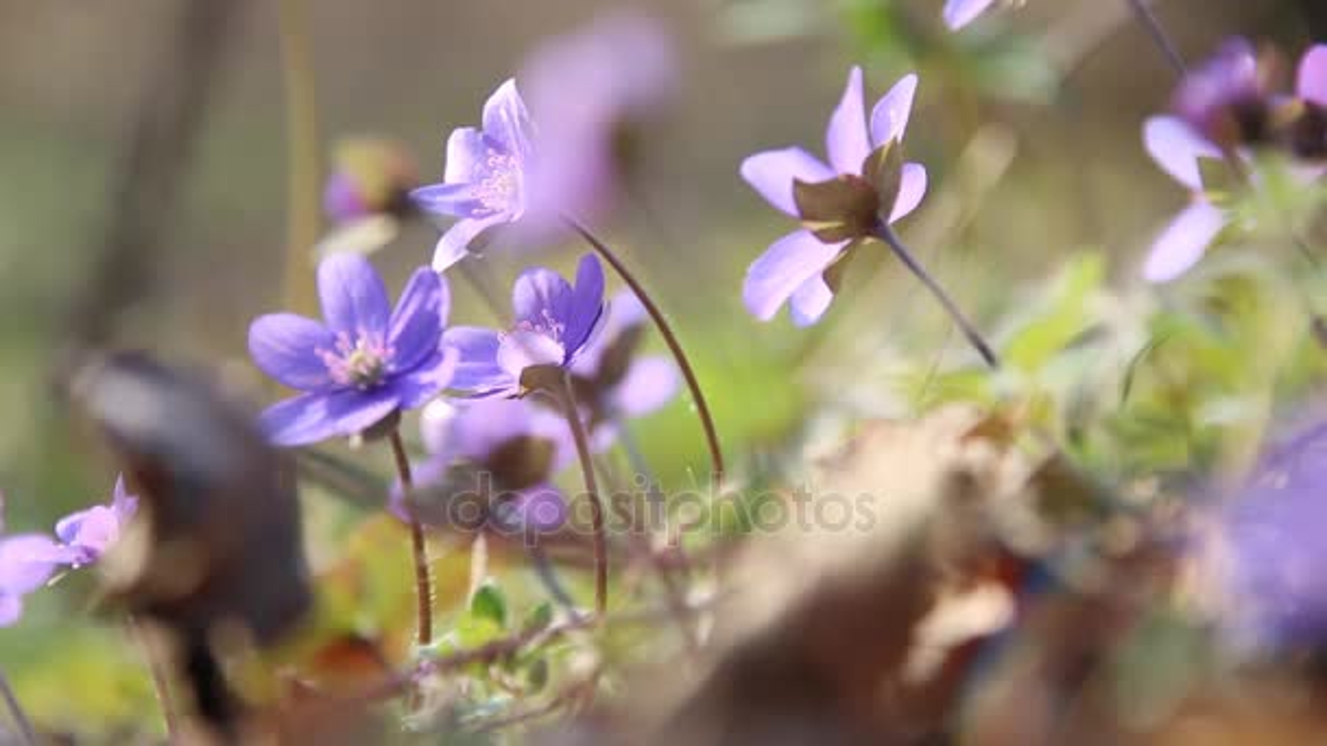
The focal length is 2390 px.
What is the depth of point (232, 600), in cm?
18.4
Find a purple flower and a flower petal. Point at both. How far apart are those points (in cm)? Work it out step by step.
Purple flower: pixel (850, 190), depth ≈ 22.9 cm
Flower petal: pixel (326, 415), depth ≈ 22.3 cm
Offset across the image ≈ 5.4 cm
Depth offset = 22.9 − 22.3 = 0.6 cm
Straight-line distance = √(offset across the image² + depth offset²) = √(5.4² + 0.6²) = 5.4 cm
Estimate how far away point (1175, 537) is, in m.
0.21
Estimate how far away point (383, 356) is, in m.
0.23
